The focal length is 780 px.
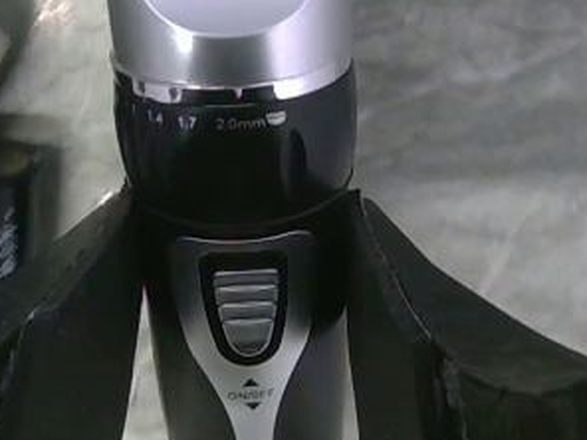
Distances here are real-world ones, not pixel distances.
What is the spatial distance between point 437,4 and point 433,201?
0.047 meters

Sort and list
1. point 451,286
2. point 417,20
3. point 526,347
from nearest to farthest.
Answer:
point 526,347
point 451,286
point 417,20

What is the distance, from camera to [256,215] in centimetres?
12.6

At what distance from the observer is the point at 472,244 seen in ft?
0.616

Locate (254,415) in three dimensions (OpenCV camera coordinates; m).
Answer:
(-0.007, 0.035, 0.145)

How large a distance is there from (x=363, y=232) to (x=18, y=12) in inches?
3.15

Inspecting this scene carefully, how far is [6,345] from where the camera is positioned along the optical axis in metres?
0.080

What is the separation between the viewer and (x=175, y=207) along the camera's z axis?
0.126 metres

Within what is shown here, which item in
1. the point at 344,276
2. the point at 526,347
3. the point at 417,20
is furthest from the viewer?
the point at 417,20

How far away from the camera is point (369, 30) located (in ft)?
0.509

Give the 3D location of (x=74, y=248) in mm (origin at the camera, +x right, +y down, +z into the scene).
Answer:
(-31, 4, 111)

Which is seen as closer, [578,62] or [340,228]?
[340,228]

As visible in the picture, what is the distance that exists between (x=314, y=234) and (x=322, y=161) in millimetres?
13

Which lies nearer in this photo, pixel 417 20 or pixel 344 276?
pixel 344 276

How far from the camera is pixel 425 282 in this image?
0.107 m

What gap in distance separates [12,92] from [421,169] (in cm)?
8.9

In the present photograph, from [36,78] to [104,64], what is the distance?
0.014 meters

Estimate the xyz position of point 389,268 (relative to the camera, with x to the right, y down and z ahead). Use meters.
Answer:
(0.013, 0.006, 0.110)

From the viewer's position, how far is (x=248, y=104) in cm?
11.5

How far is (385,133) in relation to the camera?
16.9 centimetres

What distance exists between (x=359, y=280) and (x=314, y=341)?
3.8 cm

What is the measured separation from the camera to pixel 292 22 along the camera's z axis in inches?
4.39

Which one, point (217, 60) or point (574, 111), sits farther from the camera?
point (574, 111)
